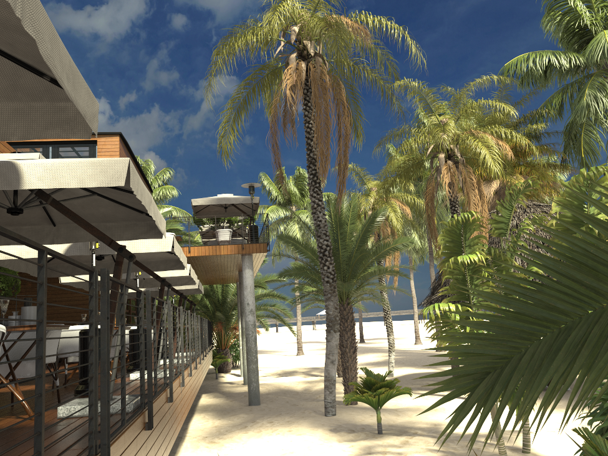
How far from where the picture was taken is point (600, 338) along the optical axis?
1.17m

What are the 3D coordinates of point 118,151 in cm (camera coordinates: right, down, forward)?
(-598, -247, 1780)

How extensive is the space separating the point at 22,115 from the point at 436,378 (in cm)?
2156

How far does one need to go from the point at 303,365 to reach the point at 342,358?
768 inches

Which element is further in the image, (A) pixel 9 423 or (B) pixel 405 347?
(B) pixel 405 347

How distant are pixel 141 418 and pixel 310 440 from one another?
7857 mm

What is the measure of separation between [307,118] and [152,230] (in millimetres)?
10010

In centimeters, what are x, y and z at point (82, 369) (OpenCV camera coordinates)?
(-250, 159, 624)

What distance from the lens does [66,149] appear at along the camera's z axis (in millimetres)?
17769

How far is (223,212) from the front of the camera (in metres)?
21.8

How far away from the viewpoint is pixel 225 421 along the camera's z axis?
14.7 metres

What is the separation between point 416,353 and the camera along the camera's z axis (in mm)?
38995

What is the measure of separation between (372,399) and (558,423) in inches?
172

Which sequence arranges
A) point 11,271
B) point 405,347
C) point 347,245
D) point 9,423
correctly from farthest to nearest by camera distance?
1. point 405,347
2. point 347,245
3. point 11,271
4. point 9,423

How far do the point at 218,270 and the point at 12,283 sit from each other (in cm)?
1115

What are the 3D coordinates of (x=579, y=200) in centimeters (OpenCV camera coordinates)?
(320, -32, 642)

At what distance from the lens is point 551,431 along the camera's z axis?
1157cm

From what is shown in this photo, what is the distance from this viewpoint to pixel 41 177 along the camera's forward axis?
386 centimetres

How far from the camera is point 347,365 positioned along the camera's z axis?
16.1 metres

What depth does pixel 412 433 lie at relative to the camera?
11744 millimetres

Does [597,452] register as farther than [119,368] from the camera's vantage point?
No

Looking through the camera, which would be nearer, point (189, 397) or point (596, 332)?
point (596, 332)

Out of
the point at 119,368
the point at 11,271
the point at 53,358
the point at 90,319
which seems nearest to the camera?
the point at 90,319
